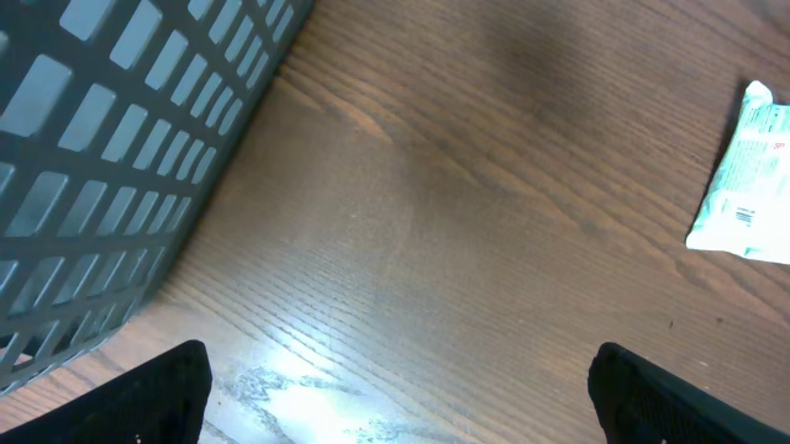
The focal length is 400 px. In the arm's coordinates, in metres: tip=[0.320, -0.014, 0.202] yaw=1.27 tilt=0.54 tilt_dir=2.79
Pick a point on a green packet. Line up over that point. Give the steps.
Green packet: at (742, 223)
Spot straight below the gripper: (386, 290)
Offset right in the picture ≈ 0.280 m
Offset up in the picture ≈ 0.055 m
Picture right, in the arm's axes = (cos(yaw), sin(yaw)) = (cos(1.27), sin(1.27)) = (0.296, 0.955)
Picture up, in the arm's axes = (-sin(yaw), cos(yaw)) = (-0.955, 0.296)
Move = offset right × picture right + offset up × picture up = 0.280 × (0.296, 0.955) + 0.055 × (-0.955, 0.296) = (0.030, 0.284) m
New position = tip + move = (0.320, -0.014) + (0.030, 0.284) = (0.350, 0.270) m
Distance to move = √(0.030² + 0.284²) = 0.286 m
Already lined up (within 0.02 m)? 0.286 ≥ 0.02, so no
